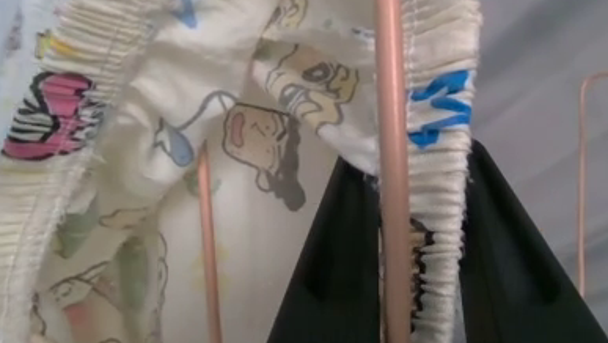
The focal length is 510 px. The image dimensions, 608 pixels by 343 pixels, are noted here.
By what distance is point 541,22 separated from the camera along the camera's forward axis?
95.0 cm

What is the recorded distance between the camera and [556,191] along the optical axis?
3.379ft

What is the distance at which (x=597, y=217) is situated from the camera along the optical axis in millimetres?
967

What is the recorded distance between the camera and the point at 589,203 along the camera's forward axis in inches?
38.31

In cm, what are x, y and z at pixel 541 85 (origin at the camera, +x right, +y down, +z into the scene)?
(48.7, -17.7, 99.1)

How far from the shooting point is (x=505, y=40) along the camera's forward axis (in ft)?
3.319

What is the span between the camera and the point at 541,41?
0.962m

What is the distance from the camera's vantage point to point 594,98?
915 mm

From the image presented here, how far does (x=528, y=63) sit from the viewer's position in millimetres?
994

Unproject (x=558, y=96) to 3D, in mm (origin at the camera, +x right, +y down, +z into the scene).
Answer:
(515, -152, 973)

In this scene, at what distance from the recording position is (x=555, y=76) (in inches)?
37.98
